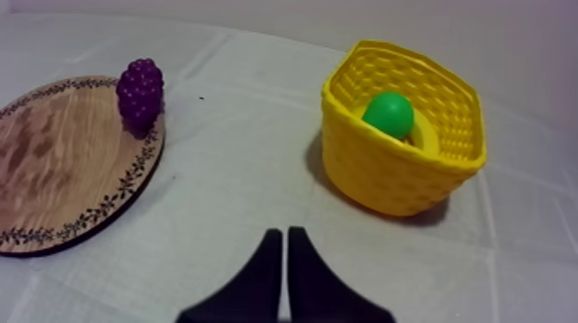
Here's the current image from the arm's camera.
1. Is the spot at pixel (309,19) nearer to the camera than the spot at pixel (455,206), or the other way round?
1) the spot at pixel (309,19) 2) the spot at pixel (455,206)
2) the spot at pixel (455,206)
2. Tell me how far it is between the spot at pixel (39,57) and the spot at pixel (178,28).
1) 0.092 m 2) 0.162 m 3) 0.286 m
3) 0.286 m
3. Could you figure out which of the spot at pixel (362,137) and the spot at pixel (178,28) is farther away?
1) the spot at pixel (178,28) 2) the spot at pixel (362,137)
1) the spot at pixel (178,28)
